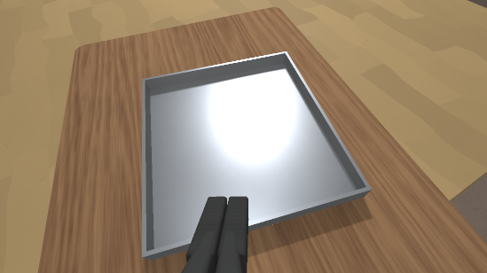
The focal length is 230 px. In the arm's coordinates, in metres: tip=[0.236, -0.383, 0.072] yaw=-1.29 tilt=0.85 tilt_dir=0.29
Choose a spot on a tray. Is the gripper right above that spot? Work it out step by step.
Tray: at (237, 149)
Spot straight below the gripper: (242, 252)
Offset right in the image ≈ -0.009 m
Offset up in the image ≈ 0.116 m
Image right, in the arm's axes = (cos(yaw), sin(yaw)) = (cos(-1.29), sin(-1.29)) = (0.277, -0.961)
Image up, in the arm's axes = (-sin(yaw), cos(yaw)) = (0.961, 0.277)
Move = offset right × image right + offset up × image up = -0.009 × (0.277, -0.961) + 0.116 × (0.961, 0.277) = (0.109, 0.041) m
Target = tip + move = (0.236, -0.383) + (0.109, 0.041) = (0.345, -0.342) m
Distance to move = √(0.109² + 0.041²) = 0.116 m
Lined up (within 0.02 m)? 0.116 ≥ 0.02, so no
